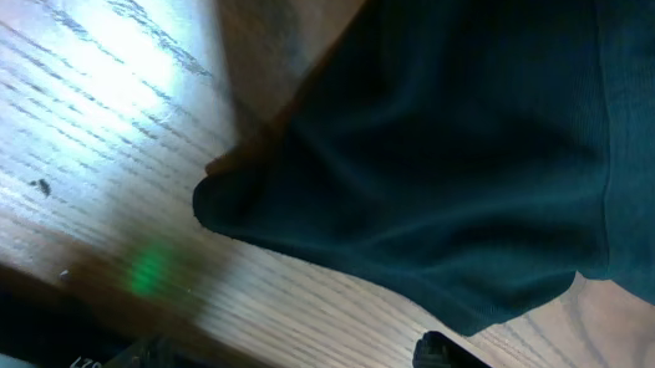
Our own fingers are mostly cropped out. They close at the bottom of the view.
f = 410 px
Laterally, the black fabric at (475, 174) lies away from the gripper tips by 7 cm to the right.
In this camera frame, the fingers aim at the black fabric at (475, 174) once they move up.
The forward offset of the black fabric at (475, 174) from the gripper's fingertips along the tool axis is 6 cm.
